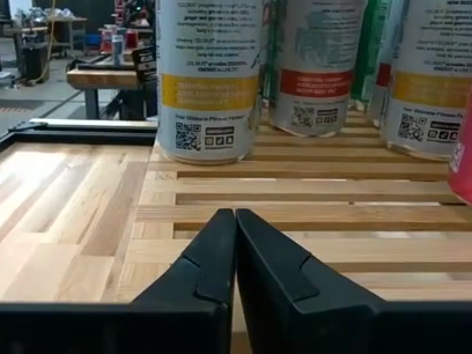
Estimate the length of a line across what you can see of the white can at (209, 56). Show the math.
Physical span ~ 5.3 cm
Opposite edges: (157, 54), (258, 58)
Span in the image = sqrt((258 - 157)**2 + (58 - 54)**2) = 101 px
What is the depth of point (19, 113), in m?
4.029
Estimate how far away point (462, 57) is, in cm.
20.4
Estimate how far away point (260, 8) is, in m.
0.192
